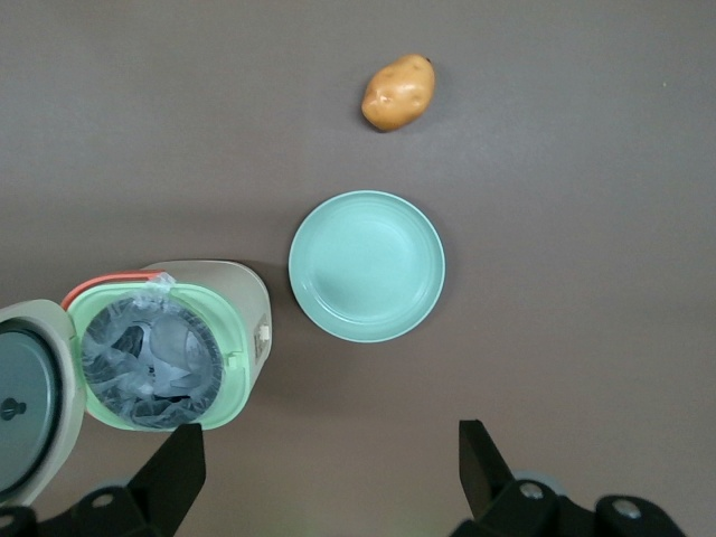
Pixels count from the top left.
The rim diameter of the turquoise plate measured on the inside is 186 mm.
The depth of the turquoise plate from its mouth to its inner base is 17 mm.
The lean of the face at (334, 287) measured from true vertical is 88°.
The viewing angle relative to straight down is 13°.
